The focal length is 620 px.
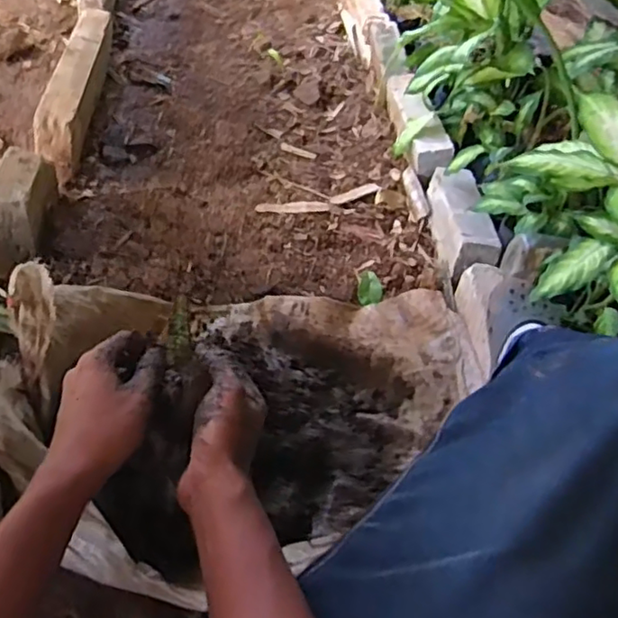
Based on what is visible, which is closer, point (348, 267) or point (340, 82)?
point (348, 267)

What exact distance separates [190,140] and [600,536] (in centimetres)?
133.3

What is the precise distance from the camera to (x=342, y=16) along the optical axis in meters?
1.952

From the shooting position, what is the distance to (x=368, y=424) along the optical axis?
98.3cm

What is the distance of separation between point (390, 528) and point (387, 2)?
1.892 m

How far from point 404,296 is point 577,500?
793mm

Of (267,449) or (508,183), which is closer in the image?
(267,449)

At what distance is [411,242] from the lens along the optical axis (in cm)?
124.6

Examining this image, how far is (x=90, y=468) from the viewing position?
42.9cm

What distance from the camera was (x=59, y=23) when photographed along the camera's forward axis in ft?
6.252

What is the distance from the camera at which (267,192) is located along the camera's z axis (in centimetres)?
139.7

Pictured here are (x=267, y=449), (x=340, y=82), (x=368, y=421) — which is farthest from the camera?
(x=340, y=82)

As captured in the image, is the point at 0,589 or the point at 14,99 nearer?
the point at 0,589

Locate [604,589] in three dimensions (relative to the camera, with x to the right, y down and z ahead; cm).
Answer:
(16.8, 15.9, 37.0)

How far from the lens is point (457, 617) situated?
37.7cm

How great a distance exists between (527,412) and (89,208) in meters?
1.069

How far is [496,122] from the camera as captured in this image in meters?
1.245

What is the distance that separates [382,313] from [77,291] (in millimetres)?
526

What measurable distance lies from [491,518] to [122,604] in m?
0.513

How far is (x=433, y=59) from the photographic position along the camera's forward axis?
45.70 inches

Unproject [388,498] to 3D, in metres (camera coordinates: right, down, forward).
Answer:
(0.057, 0.135, 0.458)

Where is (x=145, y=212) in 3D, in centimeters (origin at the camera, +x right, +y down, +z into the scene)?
(-34.4, -20.6, 126.6)

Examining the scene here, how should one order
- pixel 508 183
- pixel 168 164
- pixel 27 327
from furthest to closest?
pixel 168 164
pixel 508 183
pixel 27 327
